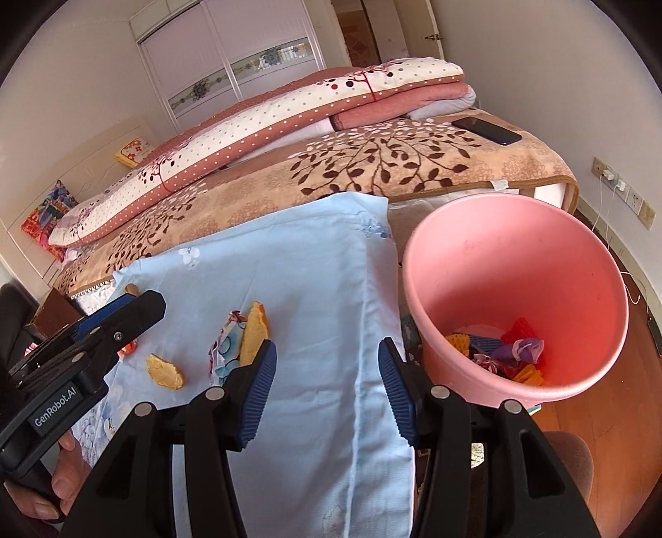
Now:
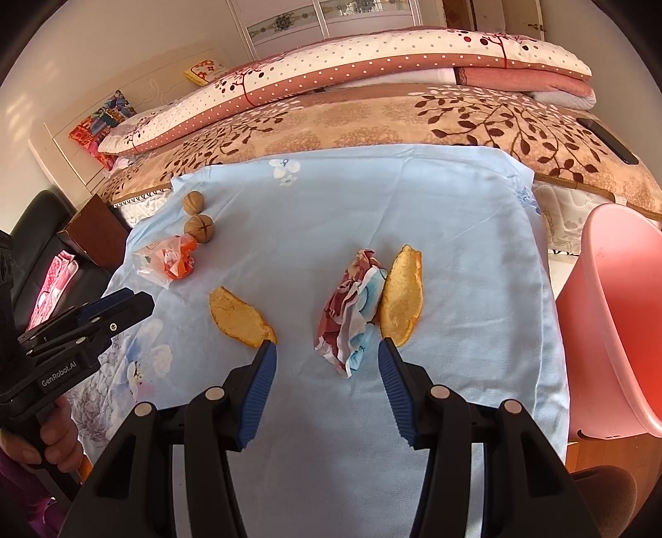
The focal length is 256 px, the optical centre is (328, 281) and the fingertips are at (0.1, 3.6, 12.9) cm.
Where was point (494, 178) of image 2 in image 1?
[339, 222]
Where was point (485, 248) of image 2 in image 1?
[325, 285]
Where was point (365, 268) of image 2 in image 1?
[230, 324]
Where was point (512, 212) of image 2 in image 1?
[348, 247]
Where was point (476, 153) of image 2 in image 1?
[329, 203]
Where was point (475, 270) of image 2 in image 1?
[315, 304]
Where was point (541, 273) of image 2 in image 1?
[368, 292]
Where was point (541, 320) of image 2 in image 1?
[361, 331]
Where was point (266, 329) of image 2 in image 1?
[179, 376]
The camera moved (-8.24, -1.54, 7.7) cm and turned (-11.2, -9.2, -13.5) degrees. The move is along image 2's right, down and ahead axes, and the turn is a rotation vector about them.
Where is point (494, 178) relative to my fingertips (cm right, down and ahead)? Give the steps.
Match in image 1: (339, 222)
Lens distortion: too large to triangulate
Depth by eye ≈ 20.3 cm
Right of the camera ≈ 16.8 cm
Down from the camera ≈ -10.3 cm
From the fingertips = (right, down, depth) - fingertips = (16.8, -10.3, 20.3) - (0.1, 3.6, 12.9) = (16.7, -13.9, 7.4) cm
Is that point where the fingertips would close? no
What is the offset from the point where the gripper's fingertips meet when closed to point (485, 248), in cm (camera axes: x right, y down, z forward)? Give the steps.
Match in image 1: (325, 285)
Lens distortion: too large to triangulate
Depth by eye ≈ 17.3 cm
Right of the camera ≈ 12.4 cm
Down from the camera ≈ -2.5 cm
From the fingertips = (right, down, depth) - fingertips = (12.4, -2.5, 17.3) - (0.1, 3.6, 12.9) = (12.3, -6.1, 4.4) cm
Is that point where the fingertips would close? no
